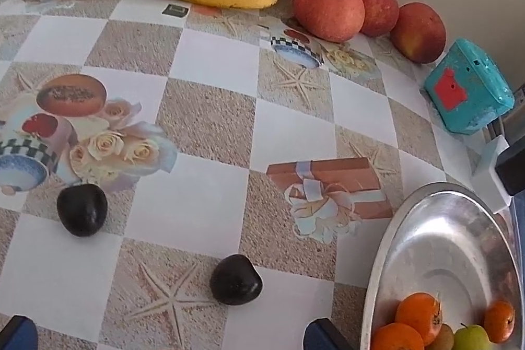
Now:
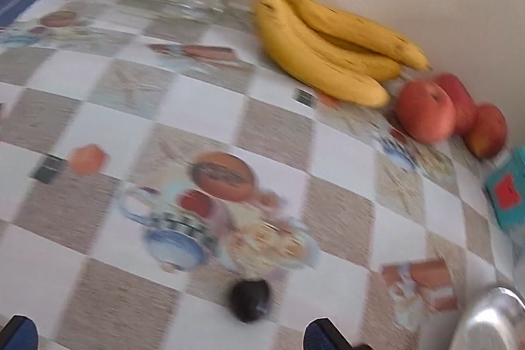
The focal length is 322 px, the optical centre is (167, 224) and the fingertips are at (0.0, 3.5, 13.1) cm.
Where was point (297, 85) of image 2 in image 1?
[170, 2]
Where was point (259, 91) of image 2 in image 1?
[123, 13]
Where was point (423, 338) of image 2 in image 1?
[343, 251]
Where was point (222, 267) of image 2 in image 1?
[62, 183]
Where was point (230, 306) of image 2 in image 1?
[62, 219]
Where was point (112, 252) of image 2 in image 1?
out of view
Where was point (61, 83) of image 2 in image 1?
out of view
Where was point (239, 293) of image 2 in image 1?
[65, 202]
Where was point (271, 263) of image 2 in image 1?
[115, 171]
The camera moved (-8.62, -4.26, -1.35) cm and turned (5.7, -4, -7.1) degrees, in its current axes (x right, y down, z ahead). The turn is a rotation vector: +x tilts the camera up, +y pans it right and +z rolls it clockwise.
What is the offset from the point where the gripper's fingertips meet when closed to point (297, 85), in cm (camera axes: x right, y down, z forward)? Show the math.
In image 1: (170, 2)
Lens distortion: too large to triangulate
Depth ≈ 28.4 cm
Right of the camera ≈ 13.1 cm
Down from the camera ≈ -14.0 cm
From the fingertips = (right, down, depth) - fingertips = (13.1, -14.0, 28.4) - (0.0, 3.5, 13.1) = (13.1, -17.5, 15.3) cm
Between the fingers? no
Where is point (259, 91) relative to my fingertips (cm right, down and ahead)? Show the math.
In image 1: (123, 13)
Lens distortion: too large to triangulate
Depth ≈ 27.5 cm
Right of the camera ≈ 8.6 cm
Down from the camera ≈ -12.5 cm
From the fingertips = (right, down, depth) - fingertips = (8.6, -12.5, 27.5) - (0.0, 3.5, 13.1) = (8.6, -16.0, 14.4) cm
Between the fingers? no
